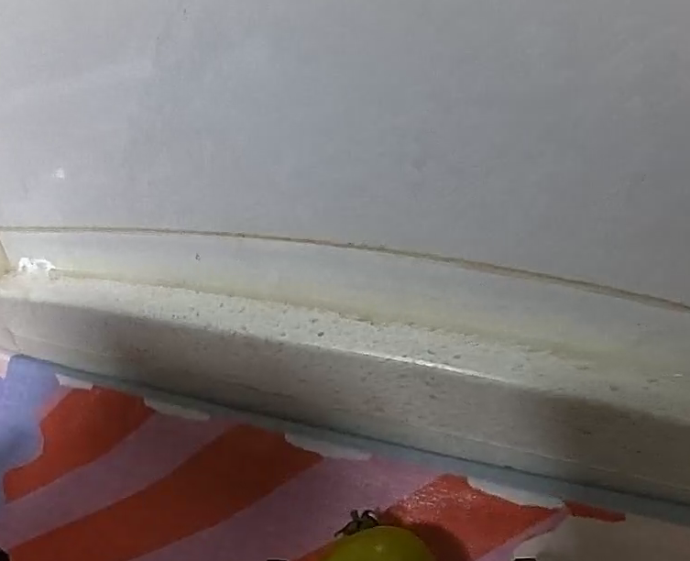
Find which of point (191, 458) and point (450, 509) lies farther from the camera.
point (191, 458)
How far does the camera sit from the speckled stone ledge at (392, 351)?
13.0 cm
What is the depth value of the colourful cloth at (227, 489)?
14.6 cm
